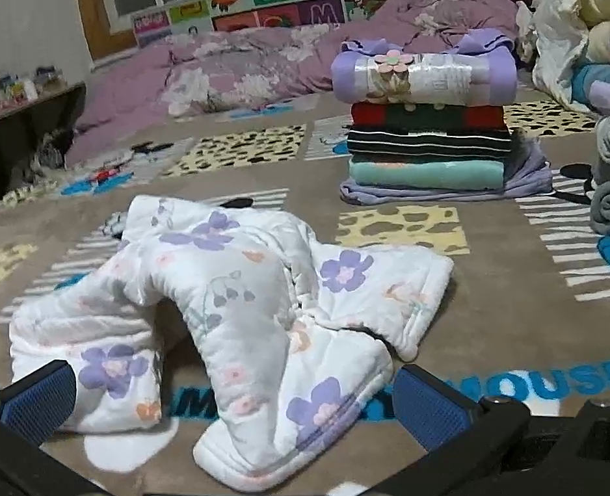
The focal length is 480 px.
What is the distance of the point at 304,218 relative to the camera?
1.994 feet

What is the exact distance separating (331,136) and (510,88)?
0.507m

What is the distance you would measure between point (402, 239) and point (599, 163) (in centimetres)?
24.9

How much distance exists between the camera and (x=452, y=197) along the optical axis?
0.591 metres

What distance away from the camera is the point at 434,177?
1.921ft

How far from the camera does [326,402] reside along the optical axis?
29.2cm

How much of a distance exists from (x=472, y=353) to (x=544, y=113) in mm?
783

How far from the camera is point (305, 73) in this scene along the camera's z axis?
1491mm

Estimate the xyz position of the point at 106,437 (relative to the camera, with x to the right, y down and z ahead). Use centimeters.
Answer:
(-13.9, 13.7, 30.8)

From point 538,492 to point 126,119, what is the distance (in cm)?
174.6

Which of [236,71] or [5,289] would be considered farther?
[236,71]

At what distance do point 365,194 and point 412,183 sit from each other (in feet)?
0.205

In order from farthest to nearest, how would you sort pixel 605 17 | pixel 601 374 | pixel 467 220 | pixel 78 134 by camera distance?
1. pixel 78 134
2. pixel 605 17
3. pixel 467 220
4. pixel 601 374

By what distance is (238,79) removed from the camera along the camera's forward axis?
5.036 feet

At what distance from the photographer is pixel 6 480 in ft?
0.181

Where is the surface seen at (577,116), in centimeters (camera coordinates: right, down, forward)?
(56.8, -26.5, 85.4)

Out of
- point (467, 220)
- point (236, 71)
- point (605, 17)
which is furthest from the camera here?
point (236, 71)

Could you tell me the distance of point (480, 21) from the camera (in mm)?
1385

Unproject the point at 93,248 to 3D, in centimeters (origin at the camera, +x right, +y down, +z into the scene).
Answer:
(-29.6, 0.0, 63.6)

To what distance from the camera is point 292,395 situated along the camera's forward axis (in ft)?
0.955

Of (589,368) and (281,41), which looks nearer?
(589,368)

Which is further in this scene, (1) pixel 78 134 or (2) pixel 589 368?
(1) pixel 78 134

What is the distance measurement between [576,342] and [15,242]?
2.638ft
